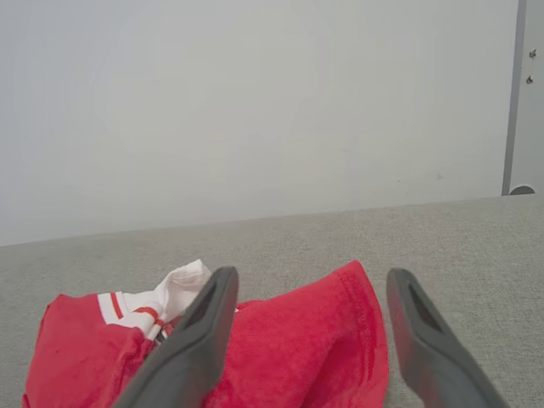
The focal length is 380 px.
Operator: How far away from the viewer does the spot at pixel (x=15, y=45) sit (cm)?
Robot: 64.8 cm.
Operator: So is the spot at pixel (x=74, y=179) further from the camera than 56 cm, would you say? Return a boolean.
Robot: True
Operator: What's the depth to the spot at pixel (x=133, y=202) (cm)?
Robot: 72.3 cm.
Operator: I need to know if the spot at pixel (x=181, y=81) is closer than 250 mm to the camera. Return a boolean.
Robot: False
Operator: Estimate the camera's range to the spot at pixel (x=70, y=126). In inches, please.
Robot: 27.0 in.
